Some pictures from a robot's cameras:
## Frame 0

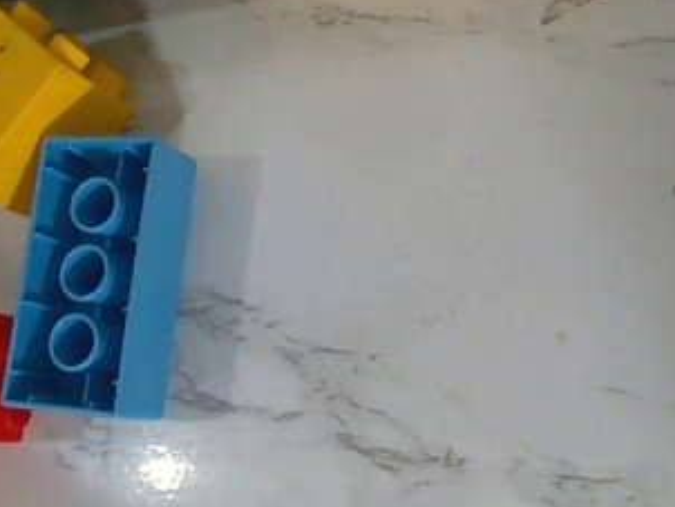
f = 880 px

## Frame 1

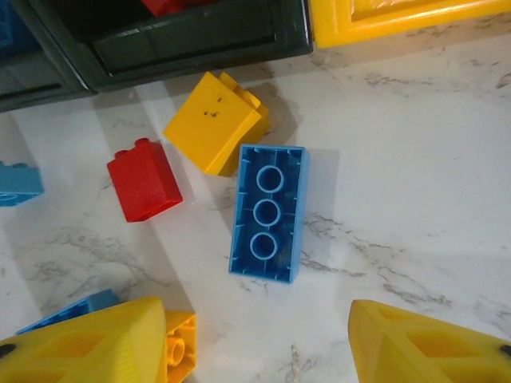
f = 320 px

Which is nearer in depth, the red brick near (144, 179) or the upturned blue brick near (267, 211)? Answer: upturned blue brick
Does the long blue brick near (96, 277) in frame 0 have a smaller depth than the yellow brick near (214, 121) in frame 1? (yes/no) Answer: no
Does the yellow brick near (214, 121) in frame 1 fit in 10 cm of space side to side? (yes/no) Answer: yes
